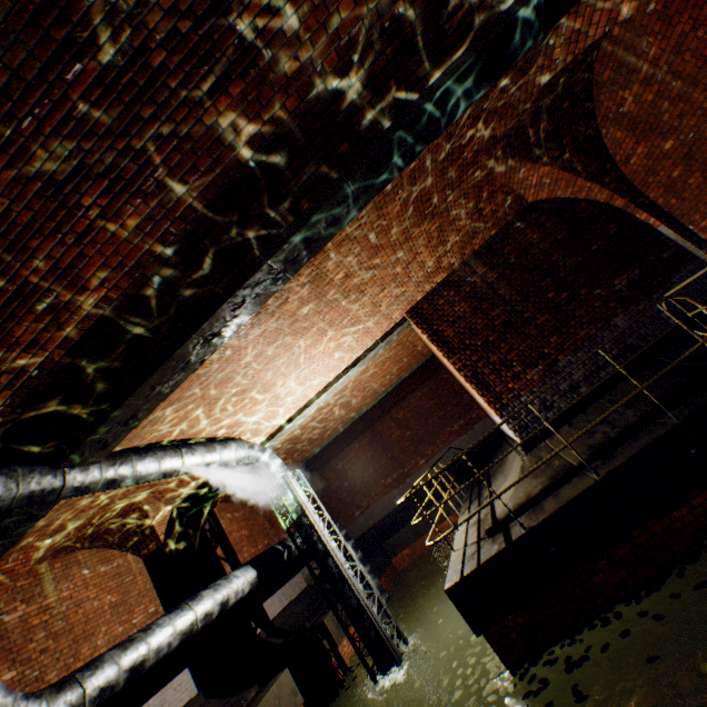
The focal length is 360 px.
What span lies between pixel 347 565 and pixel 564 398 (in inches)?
236

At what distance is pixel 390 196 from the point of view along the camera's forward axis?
4.99m

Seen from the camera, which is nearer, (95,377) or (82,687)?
(95,377)

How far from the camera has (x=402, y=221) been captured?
237 inches

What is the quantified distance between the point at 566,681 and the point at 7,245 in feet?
25.5

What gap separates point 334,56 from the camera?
311cm

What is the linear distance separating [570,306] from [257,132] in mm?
6864

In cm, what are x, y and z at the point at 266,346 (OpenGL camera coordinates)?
(-156, 12, -640)

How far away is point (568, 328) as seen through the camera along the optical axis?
731cm

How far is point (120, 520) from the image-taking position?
330 inches

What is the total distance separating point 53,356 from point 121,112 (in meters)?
2.53

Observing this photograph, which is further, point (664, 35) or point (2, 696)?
point (664, 35)

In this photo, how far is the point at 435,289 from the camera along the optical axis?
330 inches

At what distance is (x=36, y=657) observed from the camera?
6595 millimetres

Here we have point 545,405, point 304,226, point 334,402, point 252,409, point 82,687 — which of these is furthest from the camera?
point 334,402

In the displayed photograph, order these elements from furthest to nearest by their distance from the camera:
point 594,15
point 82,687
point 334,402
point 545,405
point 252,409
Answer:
point 334,402
point 252,409
point 545,405
point 82,687
point 594,15

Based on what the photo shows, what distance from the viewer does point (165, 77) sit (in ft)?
8.56

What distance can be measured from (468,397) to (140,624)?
1441 centimetres

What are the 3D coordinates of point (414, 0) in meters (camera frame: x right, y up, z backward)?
(0.54, 3.09, -3.12)

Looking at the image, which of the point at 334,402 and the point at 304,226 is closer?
the point at 304,226

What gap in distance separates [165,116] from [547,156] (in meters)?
6.77

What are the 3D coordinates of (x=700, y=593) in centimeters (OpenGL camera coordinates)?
(426, -294, -435)

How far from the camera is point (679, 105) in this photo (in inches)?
209
